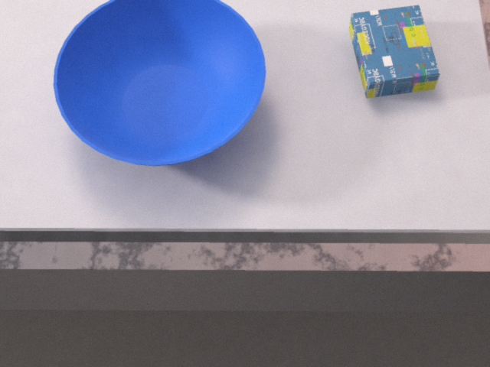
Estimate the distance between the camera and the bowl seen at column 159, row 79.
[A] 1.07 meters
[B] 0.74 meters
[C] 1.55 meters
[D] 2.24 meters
[B] 0.74 meters
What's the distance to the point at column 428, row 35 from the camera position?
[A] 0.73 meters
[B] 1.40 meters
[A] 0.73 meters
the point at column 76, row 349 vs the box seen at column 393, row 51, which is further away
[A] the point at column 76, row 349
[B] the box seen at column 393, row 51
[B] the box seen at column 393, row 51
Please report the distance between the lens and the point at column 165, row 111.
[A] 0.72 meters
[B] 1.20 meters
[A] 0.72 meters
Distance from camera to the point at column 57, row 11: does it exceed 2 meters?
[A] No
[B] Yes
[A] No
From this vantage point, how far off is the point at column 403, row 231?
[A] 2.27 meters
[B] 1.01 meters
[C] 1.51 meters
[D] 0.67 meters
[D] 0.67 meters
